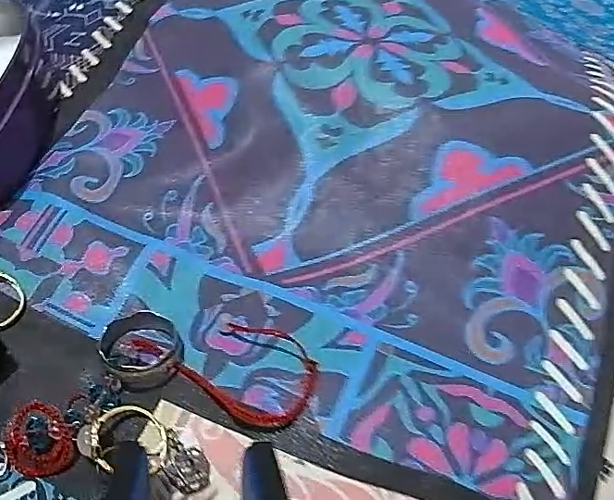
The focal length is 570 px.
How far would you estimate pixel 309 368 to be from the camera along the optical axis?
143 millimetres

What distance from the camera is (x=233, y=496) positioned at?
118 millimetres

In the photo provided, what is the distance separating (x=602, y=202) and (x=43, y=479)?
7.11 inches

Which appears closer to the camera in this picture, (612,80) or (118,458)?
(118,458)

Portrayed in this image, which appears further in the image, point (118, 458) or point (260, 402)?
point (260, 402)

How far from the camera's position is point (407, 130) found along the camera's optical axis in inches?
7.03

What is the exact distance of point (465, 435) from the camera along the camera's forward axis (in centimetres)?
13.1

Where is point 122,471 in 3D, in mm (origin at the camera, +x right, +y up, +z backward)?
(-32, -40, -93)

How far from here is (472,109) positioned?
7.08 inches

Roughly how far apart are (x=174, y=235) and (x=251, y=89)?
6.0 centimetres

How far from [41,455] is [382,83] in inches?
6.00

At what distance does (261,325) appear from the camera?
15.0 centimetres

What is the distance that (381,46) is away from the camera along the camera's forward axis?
197 millimetres

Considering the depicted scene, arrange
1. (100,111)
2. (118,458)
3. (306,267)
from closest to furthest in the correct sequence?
(118,458), (306,267), (100,111)

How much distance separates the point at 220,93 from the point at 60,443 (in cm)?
12.6

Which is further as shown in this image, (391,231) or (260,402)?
(391,231)

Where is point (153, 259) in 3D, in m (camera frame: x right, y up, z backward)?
(-0.044, -0.003, -0.161)

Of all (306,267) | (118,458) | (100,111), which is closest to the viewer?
(118,458)

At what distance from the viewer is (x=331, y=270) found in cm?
16.3

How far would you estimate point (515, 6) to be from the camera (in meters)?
0.37

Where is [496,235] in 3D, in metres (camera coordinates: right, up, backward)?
(0.057, 0.005, -0.165)

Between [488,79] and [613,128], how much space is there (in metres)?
0.05

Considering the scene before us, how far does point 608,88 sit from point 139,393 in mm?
196
